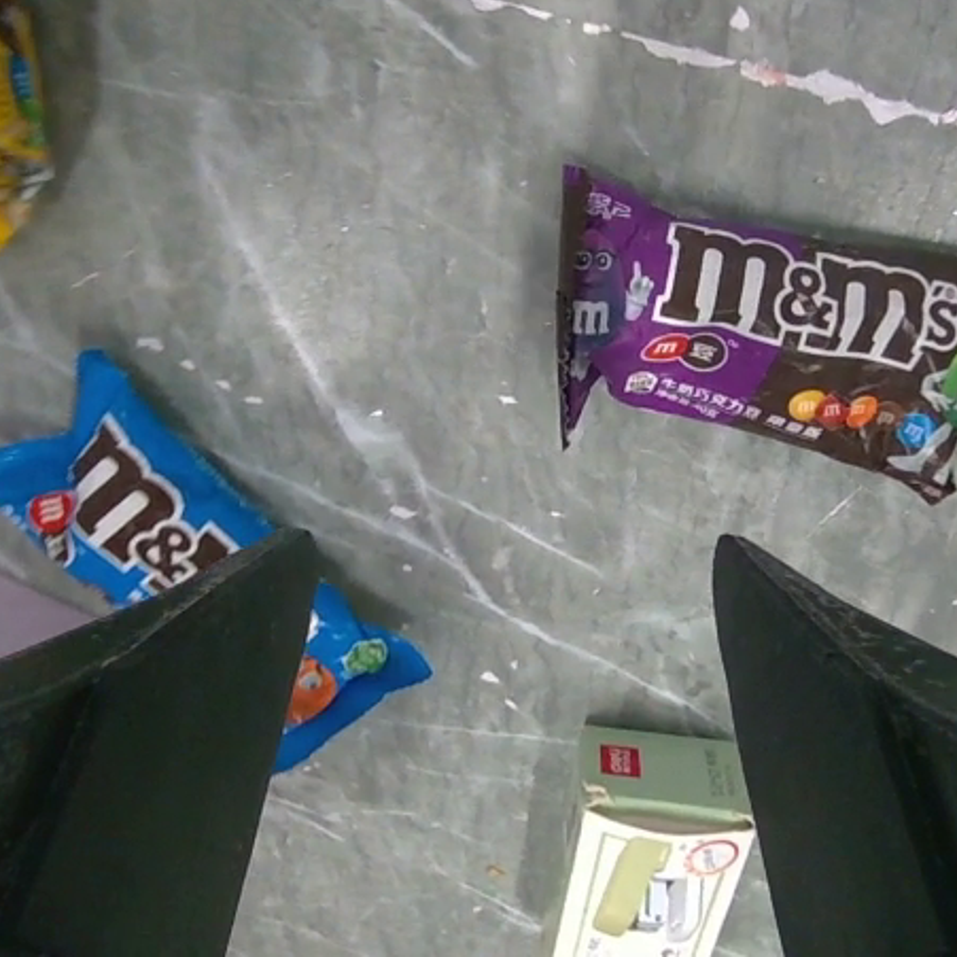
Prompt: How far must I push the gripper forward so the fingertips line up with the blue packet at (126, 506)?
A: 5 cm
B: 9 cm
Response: A

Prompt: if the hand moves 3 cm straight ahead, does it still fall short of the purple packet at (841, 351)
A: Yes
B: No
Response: A

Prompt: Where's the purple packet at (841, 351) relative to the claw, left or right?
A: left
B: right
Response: B

